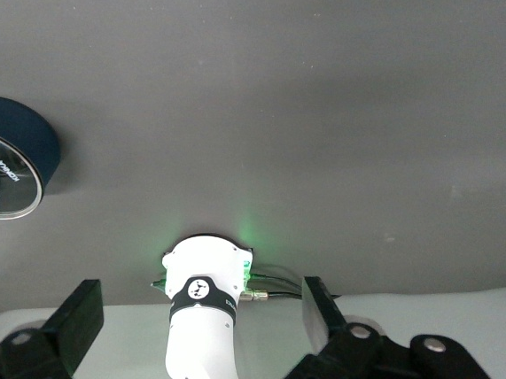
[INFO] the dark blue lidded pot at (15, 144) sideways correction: Left 26.3 centimetres
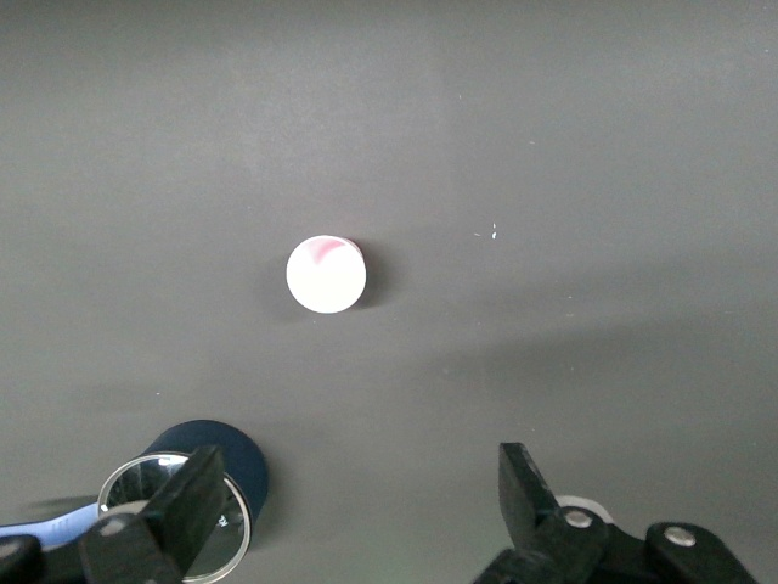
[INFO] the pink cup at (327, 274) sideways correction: Left 5.9 centimetres
